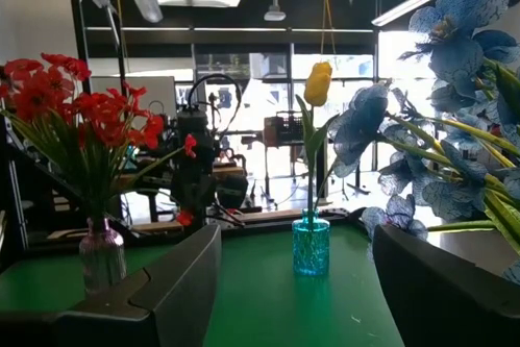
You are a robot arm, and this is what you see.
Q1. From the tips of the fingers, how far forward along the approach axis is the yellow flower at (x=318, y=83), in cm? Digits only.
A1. 37.1

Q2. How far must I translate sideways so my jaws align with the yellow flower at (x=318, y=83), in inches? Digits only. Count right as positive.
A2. 1.9

